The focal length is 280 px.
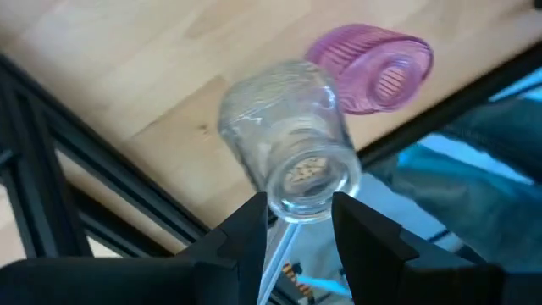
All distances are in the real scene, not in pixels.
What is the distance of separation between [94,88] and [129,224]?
0.457 ft

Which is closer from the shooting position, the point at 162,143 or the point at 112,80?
the point at 112,80

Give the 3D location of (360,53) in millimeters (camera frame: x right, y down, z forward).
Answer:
(53, -62, 166)

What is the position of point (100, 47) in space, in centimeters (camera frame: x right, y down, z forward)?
(-12.2, -7.6, 19.1)

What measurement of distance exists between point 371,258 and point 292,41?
184mm

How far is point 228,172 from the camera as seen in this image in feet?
0.89

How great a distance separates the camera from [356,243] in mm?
81

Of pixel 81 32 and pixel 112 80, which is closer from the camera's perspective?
pixel 81 32

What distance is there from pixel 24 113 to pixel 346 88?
20.3cm

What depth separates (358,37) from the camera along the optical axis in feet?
0.60

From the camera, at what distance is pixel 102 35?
187mm

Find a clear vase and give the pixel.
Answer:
(291,139)

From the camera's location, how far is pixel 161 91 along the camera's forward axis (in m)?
0.22

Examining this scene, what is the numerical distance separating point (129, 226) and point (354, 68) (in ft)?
0.84

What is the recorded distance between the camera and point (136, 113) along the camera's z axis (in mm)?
221

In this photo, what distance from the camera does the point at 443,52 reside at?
244 millimetres

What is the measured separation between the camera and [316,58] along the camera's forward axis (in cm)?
20.4
